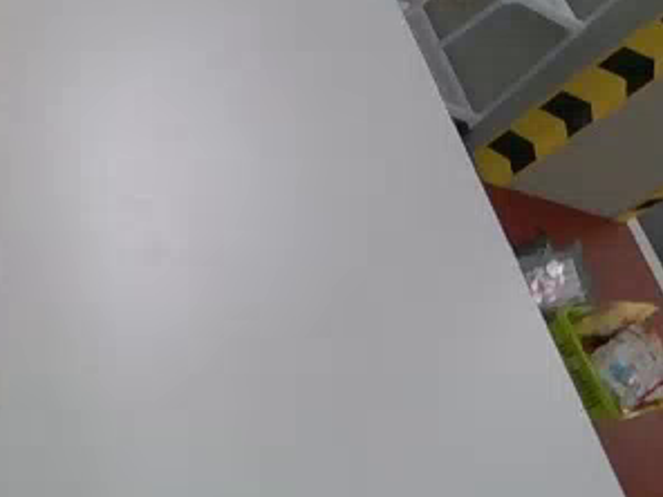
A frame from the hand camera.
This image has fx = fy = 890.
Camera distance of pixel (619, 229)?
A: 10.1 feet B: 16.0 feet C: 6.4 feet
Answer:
A
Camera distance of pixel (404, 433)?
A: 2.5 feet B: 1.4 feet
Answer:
B
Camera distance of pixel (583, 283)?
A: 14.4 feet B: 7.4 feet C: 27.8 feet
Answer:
B
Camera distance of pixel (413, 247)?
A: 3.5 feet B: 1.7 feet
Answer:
B
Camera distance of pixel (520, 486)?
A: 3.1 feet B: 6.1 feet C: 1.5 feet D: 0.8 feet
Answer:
C
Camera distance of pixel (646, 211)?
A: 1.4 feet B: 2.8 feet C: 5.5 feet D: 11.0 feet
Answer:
D
